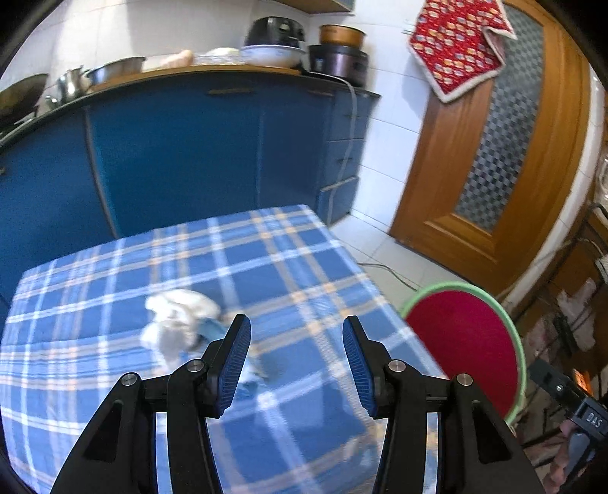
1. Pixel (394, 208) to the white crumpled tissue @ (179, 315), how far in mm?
1327
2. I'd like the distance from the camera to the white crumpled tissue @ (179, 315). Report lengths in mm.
168
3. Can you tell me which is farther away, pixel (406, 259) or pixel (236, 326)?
pixel (406, 259)
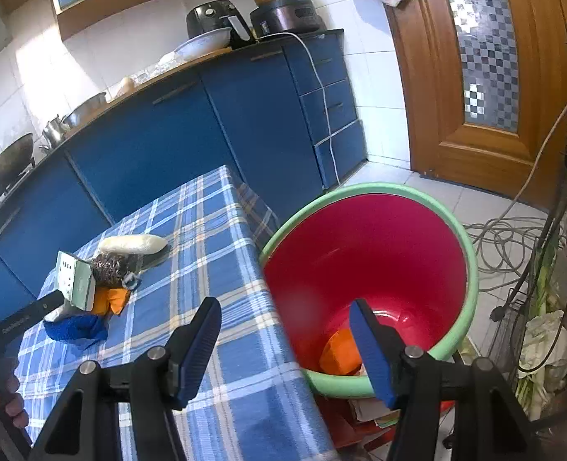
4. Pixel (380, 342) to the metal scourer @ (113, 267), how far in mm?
301
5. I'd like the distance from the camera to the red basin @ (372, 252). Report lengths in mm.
356
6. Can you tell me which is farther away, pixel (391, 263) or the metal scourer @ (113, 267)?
pixel (391, 263)
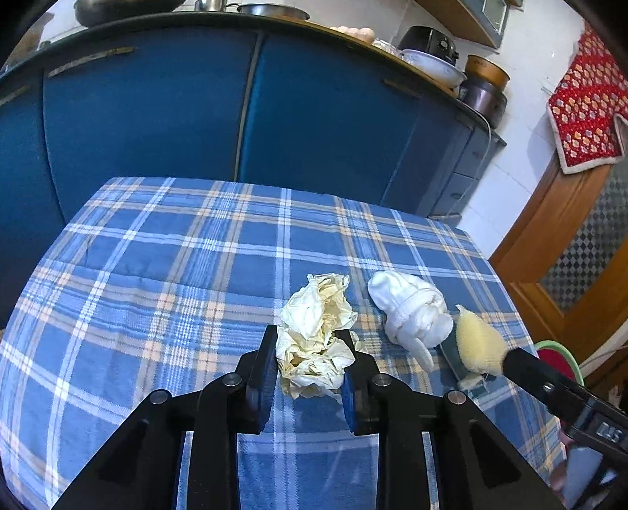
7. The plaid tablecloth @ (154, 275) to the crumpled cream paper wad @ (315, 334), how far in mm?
144
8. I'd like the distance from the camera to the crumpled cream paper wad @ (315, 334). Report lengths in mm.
93
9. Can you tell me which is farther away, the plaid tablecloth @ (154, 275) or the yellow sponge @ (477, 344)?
plaid tablecloth
